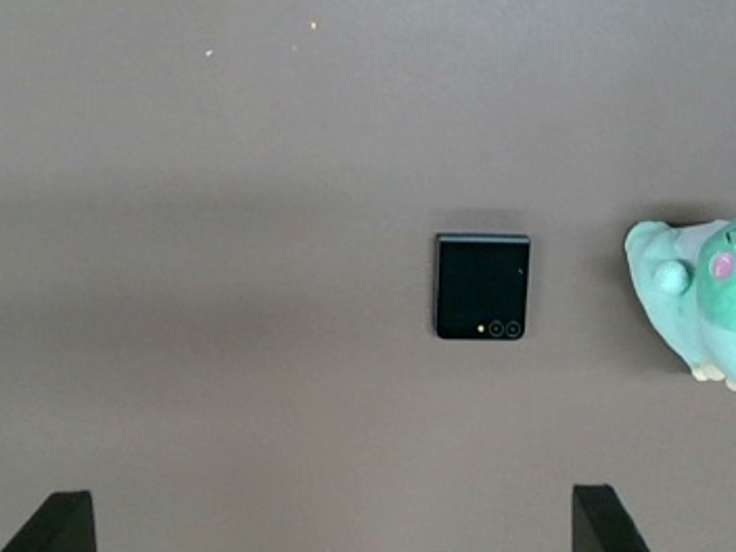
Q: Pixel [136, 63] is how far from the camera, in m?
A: 0.596 m
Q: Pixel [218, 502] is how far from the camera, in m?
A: 0.685 m
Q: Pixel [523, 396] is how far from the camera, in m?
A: 0.662 m
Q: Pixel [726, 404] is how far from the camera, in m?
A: 0.664 m
